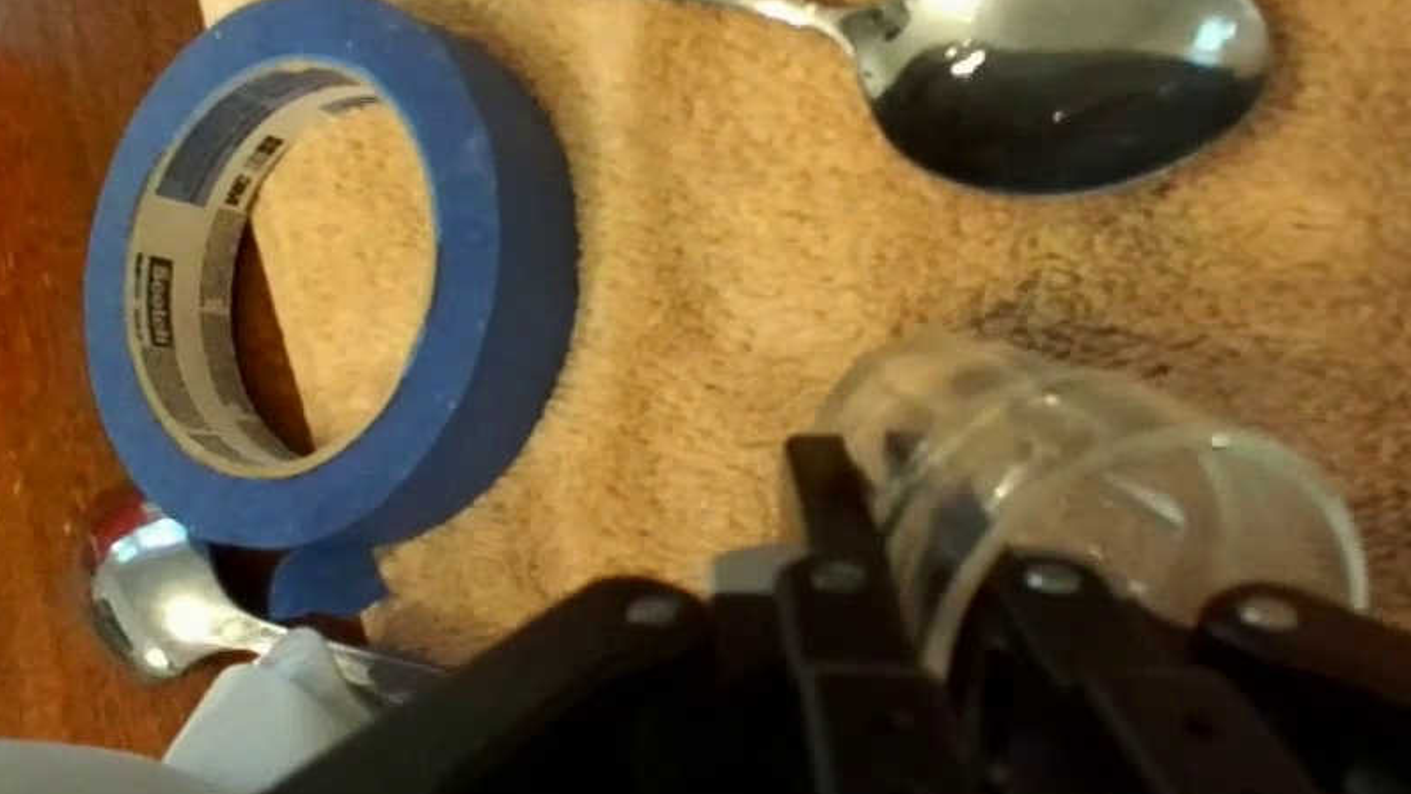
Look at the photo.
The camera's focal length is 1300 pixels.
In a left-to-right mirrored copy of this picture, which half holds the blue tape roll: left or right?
Right.
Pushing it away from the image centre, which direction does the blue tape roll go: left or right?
Left.
